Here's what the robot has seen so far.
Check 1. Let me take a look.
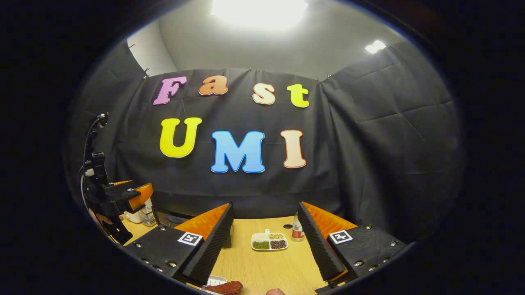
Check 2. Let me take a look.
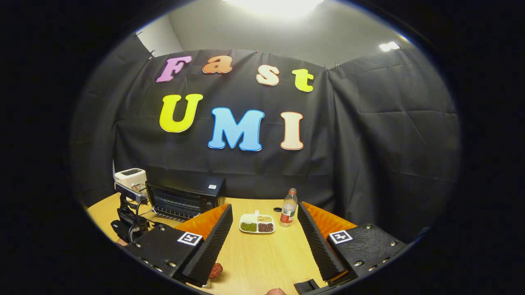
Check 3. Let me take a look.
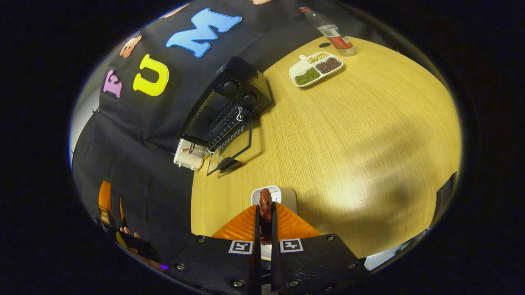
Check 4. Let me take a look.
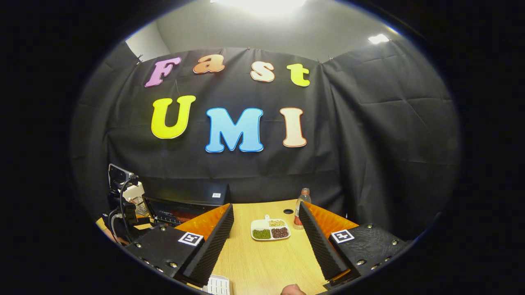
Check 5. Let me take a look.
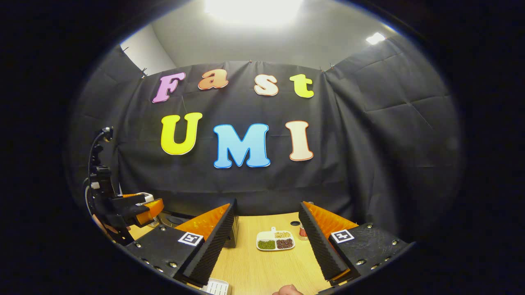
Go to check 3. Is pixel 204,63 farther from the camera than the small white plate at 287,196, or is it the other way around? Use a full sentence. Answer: When pixel 204,63 and the small white plate at 287,196 are compared by camera distance, the farther is pixel 204,63.
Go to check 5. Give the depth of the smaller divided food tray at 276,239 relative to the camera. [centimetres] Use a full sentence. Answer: The camera is separated from the smaller divided food tray at 276,239 by 42.0 cm.
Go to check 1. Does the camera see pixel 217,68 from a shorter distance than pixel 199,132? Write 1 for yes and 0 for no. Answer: 0
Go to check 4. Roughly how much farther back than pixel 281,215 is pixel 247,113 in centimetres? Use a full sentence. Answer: The front-to-back separation from pixel 281,215 back to pixel 247,113 is 19.0 cm.
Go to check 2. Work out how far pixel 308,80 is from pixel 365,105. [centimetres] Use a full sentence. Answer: The vector from pixel 308,80 to pixel 365,105 has a length of 52.4 cm.
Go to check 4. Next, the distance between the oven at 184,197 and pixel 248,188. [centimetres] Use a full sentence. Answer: Measured point to point, the oven at 184,197 and pixel 248,188 are 41.5 cm apart.
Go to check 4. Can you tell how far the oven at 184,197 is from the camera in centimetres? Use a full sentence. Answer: Relative to the camera, the oven at 184,197 sits at a depth of 37.4 cm.
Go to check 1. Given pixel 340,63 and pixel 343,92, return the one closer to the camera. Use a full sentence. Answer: Of pixel 343,92 and pixel 340,63, the one nearer the lens is pixel 343,92.
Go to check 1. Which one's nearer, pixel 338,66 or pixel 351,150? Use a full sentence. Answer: Of pixel 338,66 and pixel 351,150, nearest the camera position is pixel 351,150.
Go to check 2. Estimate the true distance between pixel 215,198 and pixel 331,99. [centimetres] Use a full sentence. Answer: Between pixel 215,198 and pixel 331,99, the distance is 113.4 cm.
